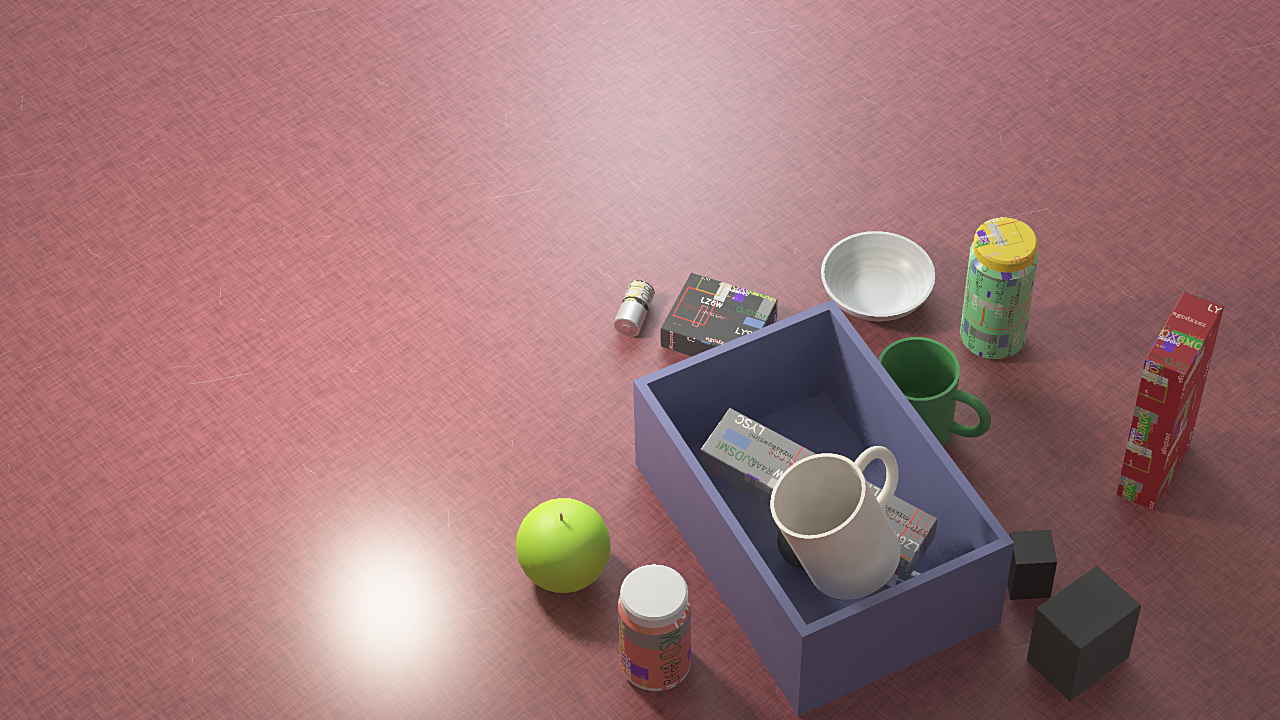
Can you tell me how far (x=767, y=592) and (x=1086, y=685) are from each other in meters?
0.29

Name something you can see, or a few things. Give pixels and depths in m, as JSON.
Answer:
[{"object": "block", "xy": [1032, 565], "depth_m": 2.168}]

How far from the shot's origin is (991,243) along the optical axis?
2.29m

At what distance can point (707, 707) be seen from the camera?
84.36 inches

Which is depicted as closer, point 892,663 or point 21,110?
point 892,663

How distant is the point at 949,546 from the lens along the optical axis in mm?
2210

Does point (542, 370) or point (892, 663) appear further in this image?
point (542, 370)

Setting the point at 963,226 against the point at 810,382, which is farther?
the point at 963,226

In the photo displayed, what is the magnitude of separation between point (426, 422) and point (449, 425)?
0.85 inches

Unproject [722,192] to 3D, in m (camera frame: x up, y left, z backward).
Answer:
(0.166, -0.082, -2.521)

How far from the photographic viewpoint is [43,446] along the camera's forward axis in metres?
2.33

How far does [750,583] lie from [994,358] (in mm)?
394

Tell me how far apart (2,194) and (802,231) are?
796 millimetres

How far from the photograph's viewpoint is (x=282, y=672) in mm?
2172

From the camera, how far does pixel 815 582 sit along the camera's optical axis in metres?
2.11

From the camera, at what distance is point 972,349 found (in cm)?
237.4

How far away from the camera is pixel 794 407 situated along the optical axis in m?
2.34

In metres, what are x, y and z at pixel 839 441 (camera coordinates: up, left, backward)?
(-0.074, -0.182, -2.316)
